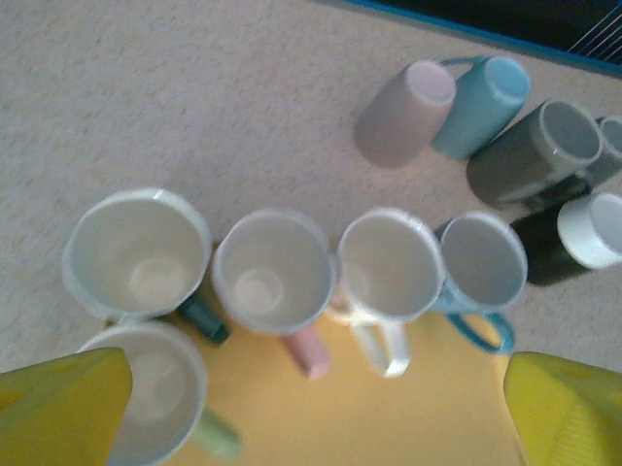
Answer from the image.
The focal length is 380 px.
Q1. Imagine a barrier running down the right edge of the frame. Which would be nearer to it sideways, the white mug @ (392, 271) or the light blue mug @ (493, 89)?
A1. the light blue mug

Q2. Is it wrong to say that the white mug @ (392, 271) sits left of the light blue mug @ (493, 89) from the camera's point of view?
A2. no

